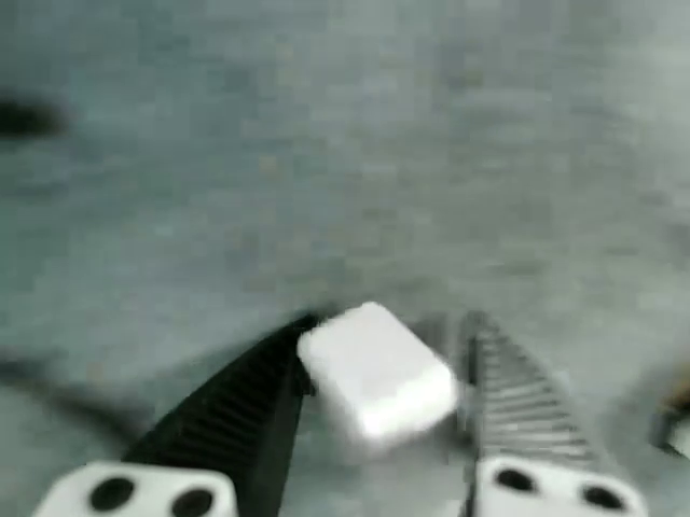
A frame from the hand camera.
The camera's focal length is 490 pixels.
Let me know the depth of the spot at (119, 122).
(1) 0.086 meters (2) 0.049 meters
1
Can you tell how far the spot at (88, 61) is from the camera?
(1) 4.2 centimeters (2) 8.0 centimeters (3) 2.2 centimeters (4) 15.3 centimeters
2
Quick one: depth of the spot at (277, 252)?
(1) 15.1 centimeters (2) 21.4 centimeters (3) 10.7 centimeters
3
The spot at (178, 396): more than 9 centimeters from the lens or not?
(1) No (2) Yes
2
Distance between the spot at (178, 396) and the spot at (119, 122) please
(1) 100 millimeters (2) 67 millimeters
2
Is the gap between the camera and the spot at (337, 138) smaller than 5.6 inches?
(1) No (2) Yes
2
